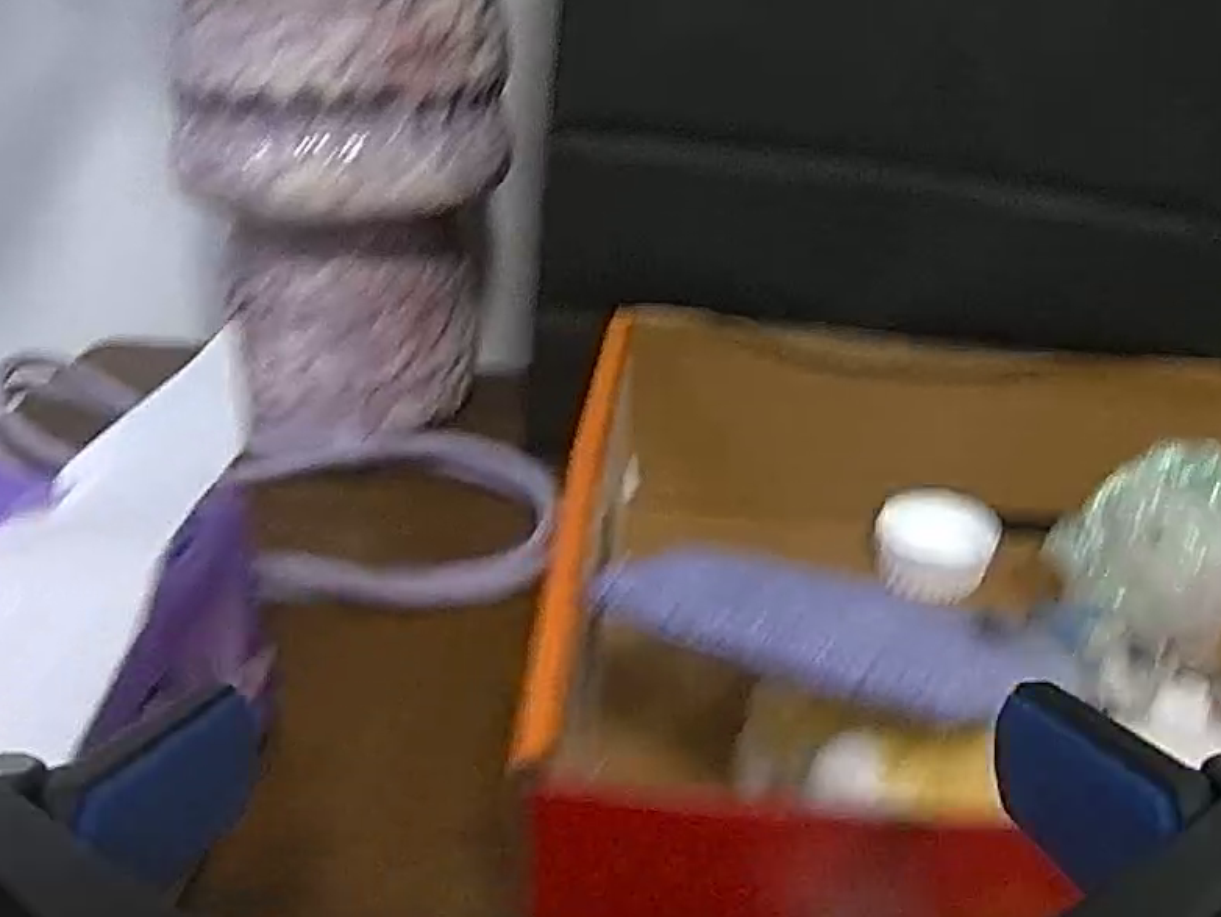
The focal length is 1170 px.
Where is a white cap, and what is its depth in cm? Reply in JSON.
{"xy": [934, 539], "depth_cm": 37.3}
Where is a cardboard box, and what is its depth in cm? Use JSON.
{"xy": [675, 891], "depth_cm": 19.4}
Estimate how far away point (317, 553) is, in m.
0.375
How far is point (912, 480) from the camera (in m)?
0.406
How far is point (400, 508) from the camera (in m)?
0.404
